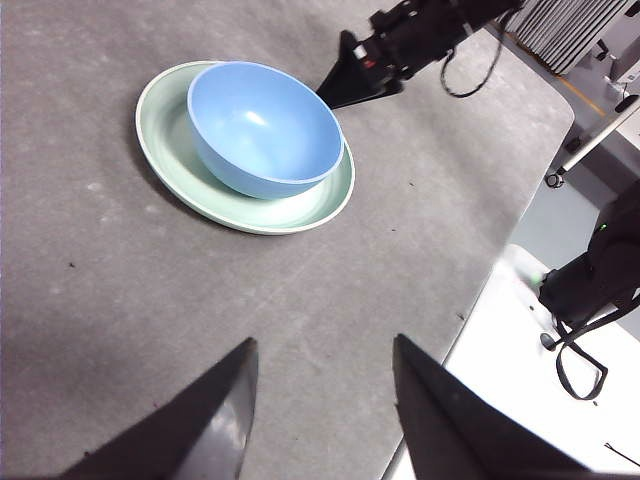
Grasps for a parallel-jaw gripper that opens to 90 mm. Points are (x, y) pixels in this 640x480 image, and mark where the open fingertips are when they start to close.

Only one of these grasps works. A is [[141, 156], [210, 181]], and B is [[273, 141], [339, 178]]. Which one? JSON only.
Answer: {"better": "B", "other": "finger_hits_object"}

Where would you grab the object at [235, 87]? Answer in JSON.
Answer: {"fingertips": [[263, 140], [346, 156]]}

